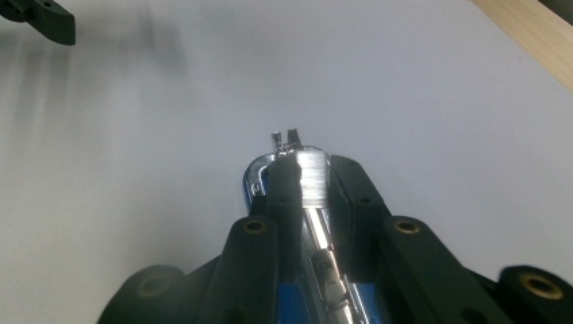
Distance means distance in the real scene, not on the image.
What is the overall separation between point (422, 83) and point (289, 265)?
21.1 cm

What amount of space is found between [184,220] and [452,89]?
0.220 meters

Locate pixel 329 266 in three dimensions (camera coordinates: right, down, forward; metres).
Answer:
(0.015, 0.038, 0.105)

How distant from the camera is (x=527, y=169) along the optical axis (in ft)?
0.622

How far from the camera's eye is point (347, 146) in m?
0.205

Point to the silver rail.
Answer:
(311, 203)

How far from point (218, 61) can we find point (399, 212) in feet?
0.635

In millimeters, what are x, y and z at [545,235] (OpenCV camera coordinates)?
(148, 42, 166)

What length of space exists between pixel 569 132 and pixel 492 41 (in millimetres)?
106

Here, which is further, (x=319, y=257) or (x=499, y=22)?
(x=499, y=22)

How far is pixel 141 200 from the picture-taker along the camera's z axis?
187mm

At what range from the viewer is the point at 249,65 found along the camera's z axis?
0.835 feet

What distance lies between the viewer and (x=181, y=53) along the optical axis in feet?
0.877

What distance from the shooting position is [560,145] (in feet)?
0.652

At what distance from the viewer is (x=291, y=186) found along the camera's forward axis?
8.6 cm

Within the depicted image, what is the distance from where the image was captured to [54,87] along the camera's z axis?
9.78 inches

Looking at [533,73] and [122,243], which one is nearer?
[122,243]

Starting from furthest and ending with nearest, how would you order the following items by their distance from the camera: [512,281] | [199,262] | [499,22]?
[499,22], [199,262], [512,281]
